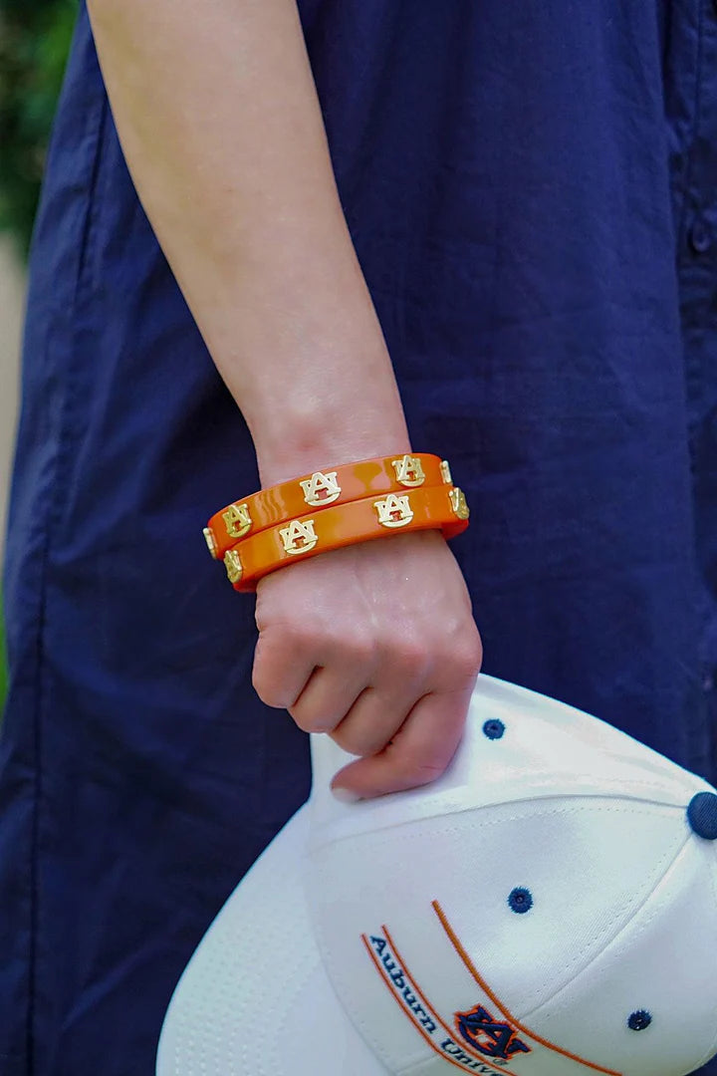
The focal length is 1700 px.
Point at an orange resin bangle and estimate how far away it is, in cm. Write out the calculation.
Position in the image: (321, 495)
Edges: (204, 529), (447, 460)
Size in the image = √((447 - 204)² + (529 - 460)²) = 253 px
True size ≈ 7.6 cm
Distance = focal length · true size / size in the image = 1700 · 7.6 / 253 = 51.1 cm
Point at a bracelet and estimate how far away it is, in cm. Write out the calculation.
Position in the image: (347, 530)
Edges: (224, 561), (464, 498)
Size in the image = √((464 - 224)² + (561 - 498)²) = 248 px
True size ≈ 7.5 cm
Distance = focal length · true size / size in the image = 1700 · 7.5 / 248 = 51.4 cm
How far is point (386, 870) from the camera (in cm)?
55.4
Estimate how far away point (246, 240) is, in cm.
51.1
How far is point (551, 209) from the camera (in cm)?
59.5
